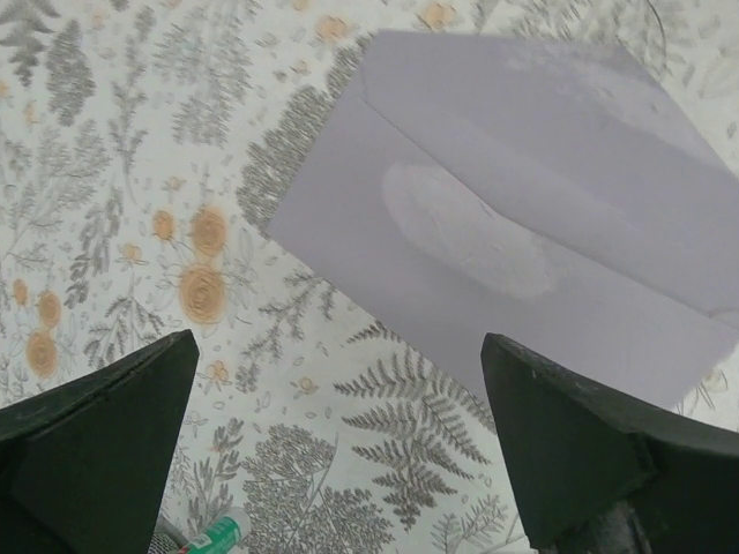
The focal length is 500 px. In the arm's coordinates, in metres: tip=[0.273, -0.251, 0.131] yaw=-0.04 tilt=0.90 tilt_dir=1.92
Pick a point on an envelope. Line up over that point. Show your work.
Envelope: pixel (514, 204)
Going straight down, the gripper lands at: (437, 307)
Gap right in the picture ≈ 0.037 m
Gap up in the picture ≈ 0.051 m
Picture right, in the arm's axes = (cos(yaw), sin(yaw)) = (cos(-0.04), sin(-0.04)) = (0.999, -0.040)
Picture up, in the arm's axes = (-sin(yaw), cos(yaw)) = (0.040, 0.999)
Move = gap right × picture right + gap up × picture up = 0.037 × (0.999, -0.040) + 0.051 × (0.040, 0.999) = (0.039, 0.049) m
Goal = tip + move = (0.273, -0.251) + (0.039, 0.049) = (0.312, -0.202) m
Length of the move = √(0.039² + 0.049²) = 0.063 m
Lined up before moving (within 0.02 m)? 0.063 ≥ 0.02, so no
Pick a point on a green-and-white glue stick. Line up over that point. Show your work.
Green-and-white glue stick: pixel (229, 530)
Going straight down, the gripper lands at: (437, 307)
Gap right in the picture ≈ -0.127 m
Gap up in the picture ≈ -0.147 m
Picture right, in the arm's axes = (cos(yaw), sin(yaw)) = (cos(-0.04), sin(-0.04)) = (0.999, -0.040)
Picture up, in the arm's axes = (-sin(yaw), cos(yaw)) = (0.040, 0.999)
Move = gap right × picture right + gap up × picture up = -0.127 × (0.999, -0.040) + (-0.147) × (0.040, 0.999) = (-0.133, -0.142) m
Goal = tip + move = (0.273, -0.251) + (-0.133, -0.142) = (0.140, -0.393) m
Length of the move = √((-0.133)² + (-0.142)²) = 0.195 m
Lined up before moving (within 0.02 m)? 0.195 ≥ 0.02, so no
